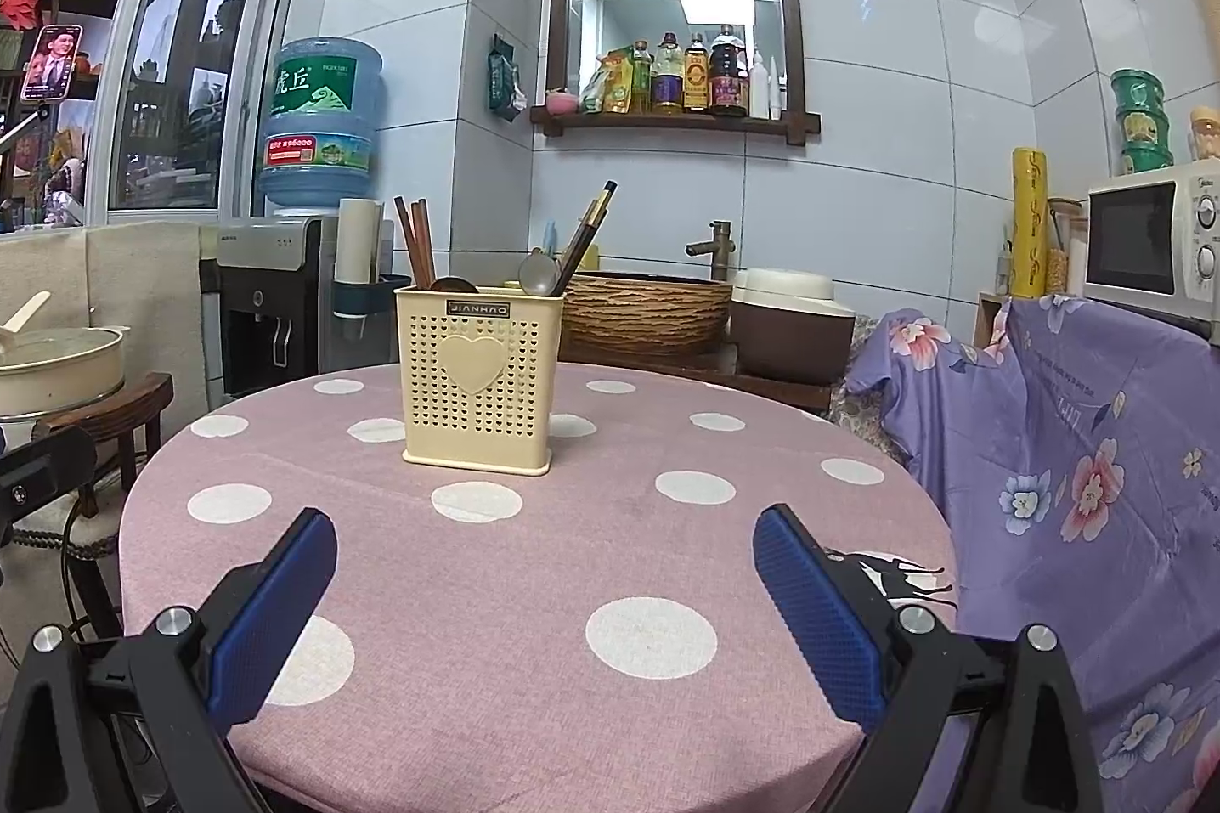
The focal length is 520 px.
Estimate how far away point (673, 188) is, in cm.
129.2
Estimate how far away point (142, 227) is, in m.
0.840
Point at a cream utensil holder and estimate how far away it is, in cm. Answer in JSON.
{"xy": [479, 355], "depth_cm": 43.0}
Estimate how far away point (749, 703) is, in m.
0.191
